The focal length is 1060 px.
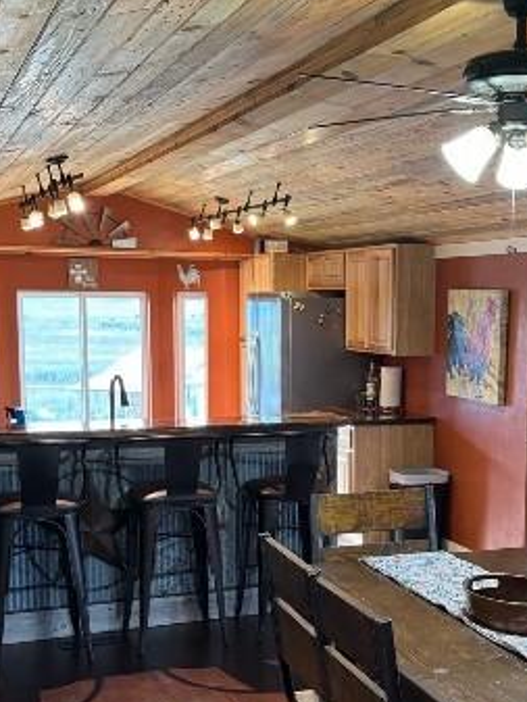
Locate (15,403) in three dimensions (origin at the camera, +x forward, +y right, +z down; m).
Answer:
(8.50, -1.93, 0.42)

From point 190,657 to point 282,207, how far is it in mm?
2954

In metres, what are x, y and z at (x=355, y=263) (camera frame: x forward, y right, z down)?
(7.23, 0.63, -0.59)

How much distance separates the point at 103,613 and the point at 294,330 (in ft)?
9.20

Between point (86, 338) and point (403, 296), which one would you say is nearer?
point (403, 296)

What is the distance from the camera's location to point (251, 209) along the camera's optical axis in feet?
21.0

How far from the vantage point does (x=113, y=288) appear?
28.8 feet

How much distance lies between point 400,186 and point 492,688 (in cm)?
335

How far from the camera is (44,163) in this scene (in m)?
5.46

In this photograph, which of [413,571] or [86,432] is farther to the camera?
[86,432]

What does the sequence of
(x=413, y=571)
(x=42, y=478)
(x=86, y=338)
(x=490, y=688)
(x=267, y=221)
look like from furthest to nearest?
(x=86, y=338)
(x=267, y=221)
(x=42, y=478)
(x=413, y=571)
(x=490, y=688)

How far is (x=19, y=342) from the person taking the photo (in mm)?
8572

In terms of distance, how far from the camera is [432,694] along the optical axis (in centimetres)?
215

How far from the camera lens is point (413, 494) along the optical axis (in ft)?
12.0

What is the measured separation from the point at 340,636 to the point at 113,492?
293cm

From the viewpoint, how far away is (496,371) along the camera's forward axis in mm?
6082

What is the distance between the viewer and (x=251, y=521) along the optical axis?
5332 mm

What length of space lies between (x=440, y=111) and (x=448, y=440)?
14.9 feet

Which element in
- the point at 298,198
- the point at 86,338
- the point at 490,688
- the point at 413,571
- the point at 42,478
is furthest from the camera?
the point at 86,338

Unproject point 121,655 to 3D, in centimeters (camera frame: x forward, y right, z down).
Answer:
(477, -64, 138)

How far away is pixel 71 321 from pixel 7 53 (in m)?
6.28

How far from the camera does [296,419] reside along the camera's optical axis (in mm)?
5522

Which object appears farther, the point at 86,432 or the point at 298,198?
the point at 298,198
